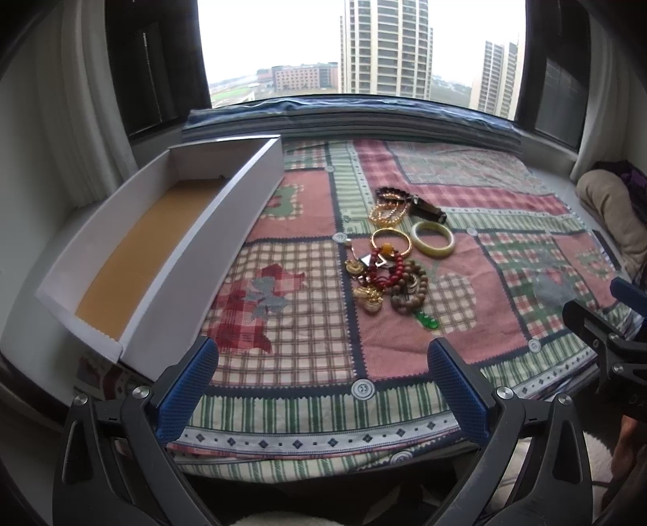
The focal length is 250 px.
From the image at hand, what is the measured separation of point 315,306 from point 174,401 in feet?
0.805

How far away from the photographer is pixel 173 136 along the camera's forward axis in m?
0.632

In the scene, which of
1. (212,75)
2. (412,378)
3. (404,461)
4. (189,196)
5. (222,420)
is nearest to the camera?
(404,461)

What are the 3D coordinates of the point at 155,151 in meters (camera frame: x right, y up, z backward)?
(-0.572, 0.401, -0.655)

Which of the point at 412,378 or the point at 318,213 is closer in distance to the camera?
the point at 412,378

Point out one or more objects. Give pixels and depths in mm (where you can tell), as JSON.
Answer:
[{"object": "green pendant", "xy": [428, 321], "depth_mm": 284}, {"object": "dark watch", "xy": [428, 208], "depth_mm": 406}, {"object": "folded blue striped blanket", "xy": [343, 117], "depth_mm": 637}, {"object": "plaid patchwork cloth", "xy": [505, 251], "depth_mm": 360}, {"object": "pale jade bangle", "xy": [432, 238]}, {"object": "gold bangle", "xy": [391, 240]}]

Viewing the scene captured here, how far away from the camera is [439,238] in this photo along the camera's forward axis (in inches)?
15.26

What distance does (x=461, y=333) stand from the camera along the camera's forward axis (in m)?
0.266

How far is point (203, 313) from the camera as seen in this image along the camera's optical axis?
29.2 cm

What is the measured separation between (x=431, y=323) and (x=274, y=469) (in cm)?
24.2

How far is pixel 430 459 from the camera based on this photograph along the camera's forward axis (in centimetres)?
17.7

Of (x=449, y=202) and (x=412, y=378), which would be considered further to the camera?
(x=449, y=202)

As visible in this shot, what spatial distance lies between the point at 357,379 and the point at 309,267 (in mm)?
171

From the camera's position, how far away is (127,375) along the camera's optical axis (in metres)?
0.228

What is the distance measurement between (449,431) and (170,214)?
0.598 metres

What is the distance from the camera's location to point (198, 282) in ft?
0.898

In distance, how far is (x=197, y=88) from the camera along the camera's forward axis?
0.622 meters

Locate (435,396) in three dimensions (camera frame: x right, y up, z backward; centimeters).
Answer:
(11.8, -13.3, -21.6)
